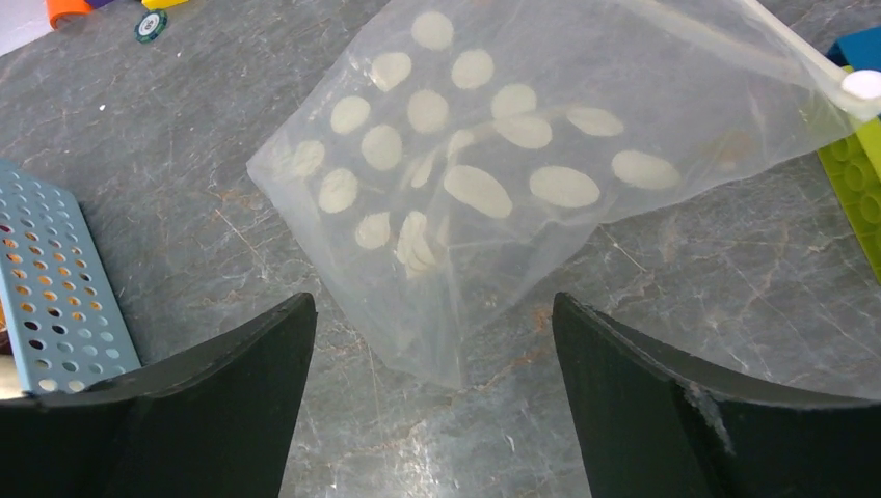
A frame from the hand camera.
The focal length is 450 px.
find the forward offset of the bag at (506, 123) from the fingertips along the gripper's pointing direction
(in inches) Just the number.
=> 6.4
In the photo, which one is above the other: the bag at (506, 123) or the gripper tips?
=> the bag at (506, 123)
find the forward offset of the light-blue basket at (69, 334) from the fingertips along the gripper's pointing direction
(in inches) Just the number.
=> 2.2
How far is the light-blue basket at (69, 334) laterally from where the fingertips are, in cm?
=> left: 23.3
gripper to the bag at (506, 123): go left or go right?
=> right
